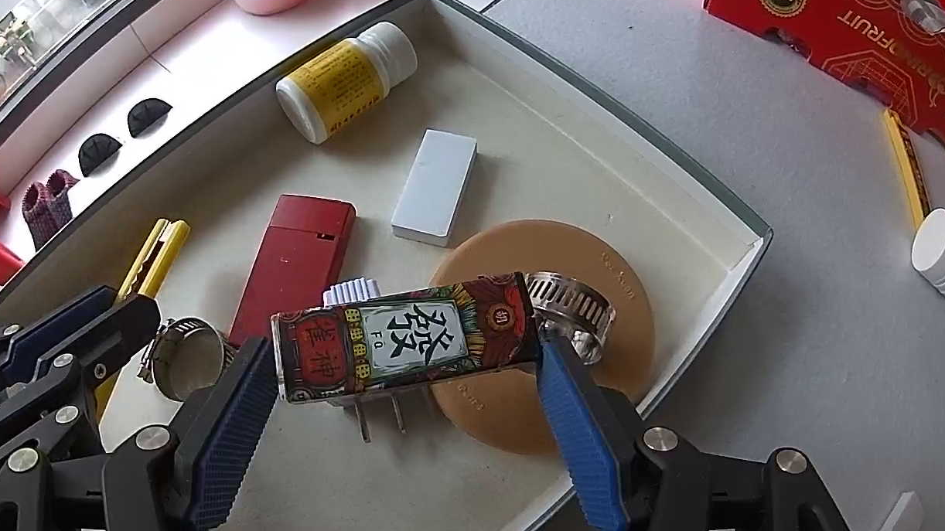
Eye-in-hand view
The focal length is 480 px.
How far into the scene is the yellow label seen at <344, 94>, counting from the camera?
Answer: Looks like 20.3 centimeters.
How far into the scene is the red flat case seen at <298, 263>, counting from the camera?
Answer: Looks like 18.0 centimeters.
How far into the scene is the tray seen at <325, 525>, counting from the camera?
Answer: Looks like 14.2 centimeters.
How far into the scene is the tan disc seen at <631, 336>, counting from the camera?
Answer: Looks like 14.7 centimeters.
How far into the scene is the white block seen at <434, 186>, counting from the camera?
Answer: Looks like 19.1 centimeters.
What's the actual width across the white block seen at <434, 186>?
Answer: 2.4 centimeters, roughly.
